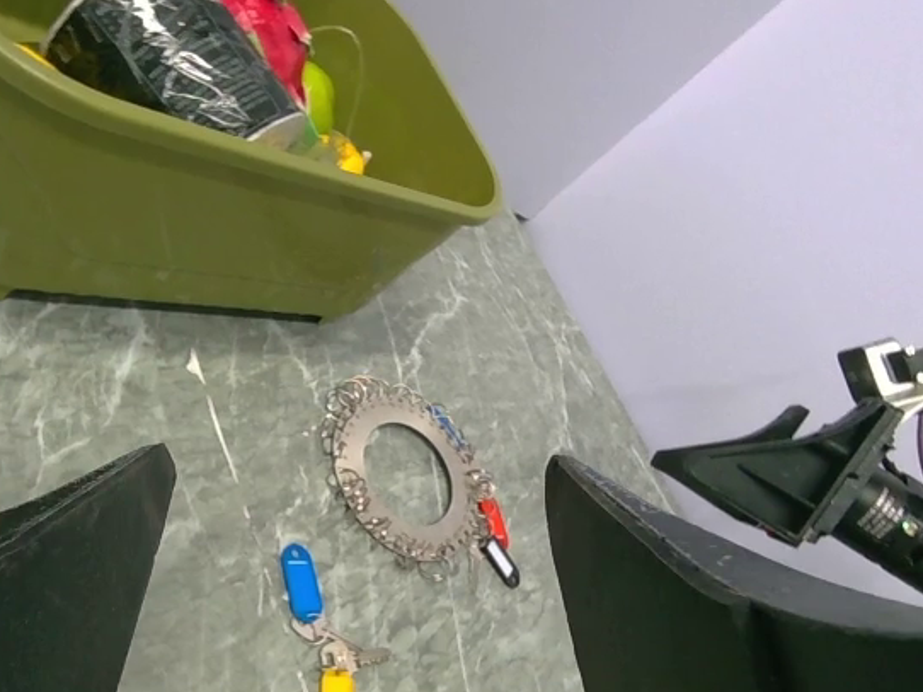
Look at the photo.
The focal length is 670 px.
Suppose the picture is mirrored left-to-right. Is the blue key at (x=305, y=595) then to the right or left of the red key at (x=487, y=505)?
Answer: Right
To check whether a tray fits between them, you run a ruler from the blue key at (x=305, y=595) toward the red key at (x=487, y=505). Which way in the picture does it point, right or left?
Answer: Right
